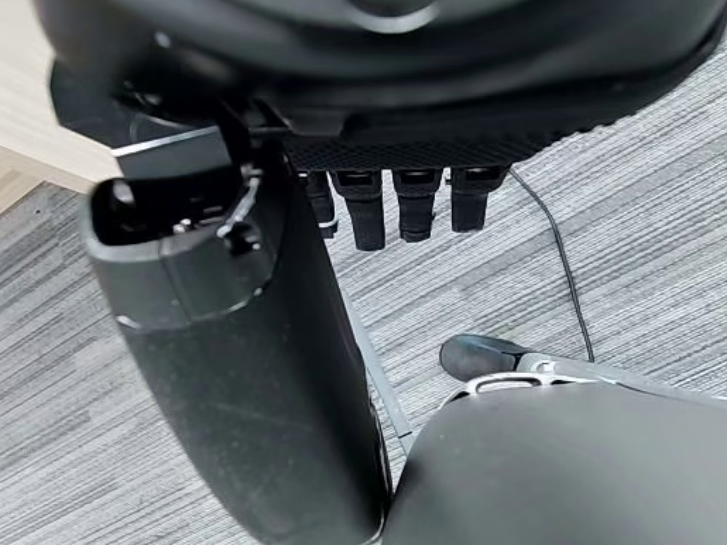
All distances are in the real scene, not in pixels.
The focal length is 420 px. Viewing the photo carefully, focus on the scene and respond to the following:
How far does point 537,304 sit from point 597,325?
0.082 meters

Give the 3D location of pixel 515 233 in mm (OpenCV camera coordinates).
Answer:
(219, -56, 608)

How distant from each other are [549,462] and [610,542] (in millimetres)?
22

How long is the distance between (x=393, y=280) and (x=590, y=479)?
571mm

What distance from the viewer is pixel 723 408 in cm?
11.8

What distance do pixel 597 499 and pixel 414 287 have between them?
563 millimetres

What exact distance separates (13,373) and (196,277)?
1047 millimetres

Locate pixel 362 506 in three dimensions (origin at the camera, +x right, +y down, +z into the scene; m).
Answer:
(0.000, 0.049, 0.091)

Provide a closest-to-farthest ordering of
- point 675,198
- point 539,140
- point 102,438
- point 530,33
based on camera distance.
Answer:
point 530,33
point 539,140
point 675,198
point 102,438

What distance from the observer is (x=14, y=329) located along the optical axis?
0.857m

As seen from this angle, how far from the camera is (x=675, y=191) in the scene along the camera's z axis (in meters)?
0.559

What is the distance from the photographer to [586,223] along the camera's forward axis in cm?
58.4

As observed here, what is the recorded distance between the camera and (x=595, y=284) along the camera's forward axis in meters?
0.581

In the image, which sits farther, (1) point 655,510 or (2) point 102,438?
(2) point 102,438

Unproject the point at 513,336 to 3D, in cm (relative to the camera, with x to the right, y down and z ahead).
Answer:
(21.0, 9.0, 59.7)

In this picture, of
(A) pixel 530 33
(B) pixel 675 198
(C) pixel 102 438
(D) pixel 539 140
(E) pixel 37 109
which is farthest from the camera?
(C) pixel 102 438

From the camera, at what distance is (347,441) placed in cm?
8.2

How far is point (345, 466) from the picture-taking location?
8.4 cm

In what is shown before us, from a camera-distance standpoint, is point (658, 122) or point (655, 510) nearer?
point (655, 510)

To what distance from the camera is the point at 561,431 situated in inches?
4.24

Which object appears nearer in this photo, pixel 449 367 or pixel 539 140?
pixel 539 140

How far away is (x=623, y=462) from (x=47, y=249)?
3.312 feet

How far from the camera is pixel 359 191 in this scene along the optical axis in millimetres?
121
